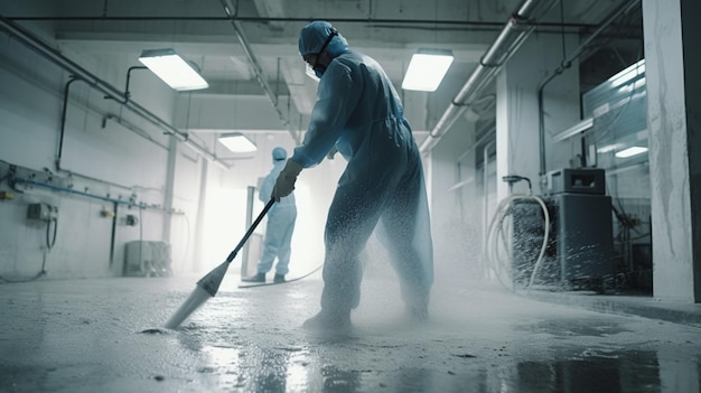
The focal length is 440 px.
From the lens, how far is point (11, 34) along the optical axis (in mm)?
3580

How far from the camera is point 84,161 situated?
507cm

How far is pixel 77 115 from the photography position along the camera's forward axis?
16.1ft

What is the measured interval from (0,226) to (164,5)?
2704mm

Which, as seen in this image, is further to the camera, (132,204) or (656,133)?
(132,204)

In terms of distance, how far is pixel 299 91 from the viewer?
6.33 m

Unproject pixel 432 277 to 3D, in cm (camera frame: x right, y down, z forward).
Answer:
(33, 32, 173)

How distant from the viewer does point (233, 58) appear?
6430 mm

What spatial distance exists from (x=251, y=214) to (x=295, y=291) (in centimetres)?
206

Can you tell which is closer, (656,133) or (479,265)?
(656,133)

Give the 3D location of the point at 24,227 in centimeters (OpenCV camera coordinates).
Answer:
(-308, 30, 412)

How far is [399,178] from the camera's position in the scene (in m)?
1.58

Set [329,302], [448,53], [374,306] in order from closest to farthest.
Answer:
[329,302]
[374,306]
[448,53]

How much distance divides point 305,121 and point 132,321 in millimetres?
6774

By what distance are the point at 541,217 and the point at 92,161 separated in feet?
16.3

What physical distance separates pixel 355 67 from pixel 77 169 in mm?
4633

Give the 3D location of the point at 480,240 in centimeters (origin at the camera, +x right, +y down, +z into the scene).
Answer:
(191, 64, 638)

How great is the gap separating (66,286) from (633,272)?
15.5ft

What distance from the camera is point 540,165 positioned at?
4.45m

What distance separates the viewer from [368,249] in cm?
254

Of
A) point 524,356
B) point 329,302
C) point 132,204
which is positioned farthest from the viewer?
point 132,204

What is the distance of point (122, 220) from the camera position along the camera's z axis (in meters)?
5.96

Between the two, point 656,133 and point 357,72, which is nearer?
point 357,72
